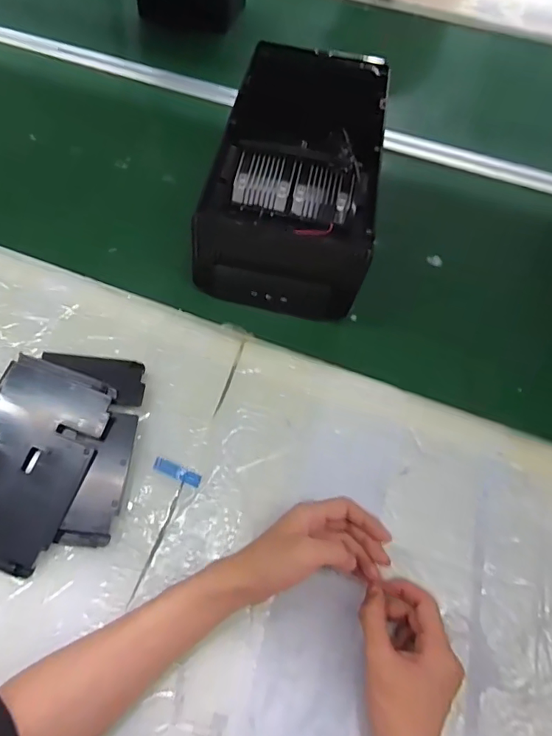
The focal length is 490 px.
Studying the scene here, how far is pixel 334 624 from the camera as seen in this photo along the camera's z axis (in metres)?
0.482

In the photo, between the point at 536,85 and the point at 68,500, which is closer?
the point at 68,500

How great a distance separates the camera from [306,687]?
0.467 metres

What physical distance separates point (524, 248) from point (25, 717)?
0.667m

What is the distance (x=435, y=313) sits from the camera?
688mm

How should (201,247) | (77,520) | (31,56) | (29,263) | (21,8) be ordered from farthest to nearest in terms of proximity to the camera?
(21,8), (31,56), (29,263), (201,247), (77,520)

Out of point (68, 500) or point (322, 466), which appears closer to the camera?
point (68, 500)

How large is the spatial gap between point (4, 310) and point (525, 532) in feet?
1.975

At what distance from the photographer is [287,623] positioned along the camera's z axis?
1.580 feet

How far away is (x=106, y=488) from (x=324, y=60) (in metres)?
0.600

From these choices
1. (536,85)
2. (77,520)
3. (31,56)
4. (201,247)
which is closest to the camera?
(77,520)

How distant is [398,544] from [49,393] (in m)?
0.378

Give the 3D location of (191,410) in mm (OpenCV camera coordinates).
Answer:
(-94, 42, 537)

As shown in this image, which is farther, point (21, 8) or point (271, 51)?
point (21, 8)

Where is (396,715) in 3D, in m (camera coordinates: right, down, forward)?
(0.084, 0.247, 0.418)

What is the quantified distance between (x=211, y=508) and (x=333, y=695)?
0.577 ft

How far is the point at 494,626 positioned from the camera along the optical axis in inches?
19.48

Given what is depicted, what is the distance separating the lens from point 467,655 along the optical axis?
1.589 feet

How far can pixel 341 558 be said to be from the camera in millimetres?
434

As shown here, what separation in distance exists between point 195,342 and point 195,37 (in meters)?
0.734

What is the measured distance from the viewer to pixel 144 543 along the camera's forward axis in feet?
1.591

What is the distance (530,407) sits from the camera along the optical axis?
0.602m

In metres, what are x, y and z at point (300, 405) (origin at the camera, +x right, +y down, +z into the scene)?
(0.023, 0.035, 0.551)
